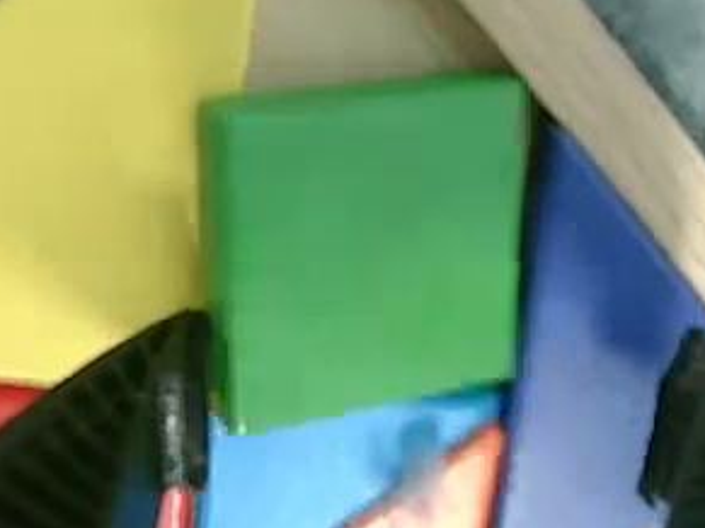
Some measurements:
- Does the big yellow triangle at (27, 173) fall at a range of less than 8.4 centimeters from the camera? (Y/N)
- N
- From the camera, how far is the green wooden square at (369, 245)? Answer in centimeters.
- about 12.0 centimeters
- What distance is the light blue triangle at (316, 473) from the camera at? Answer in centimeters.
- about 13.5 centimeters
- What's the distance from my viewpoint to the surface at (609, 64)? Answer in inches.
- about 4.6 inches
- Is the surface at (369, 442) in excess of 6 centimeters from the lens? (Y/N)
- Y
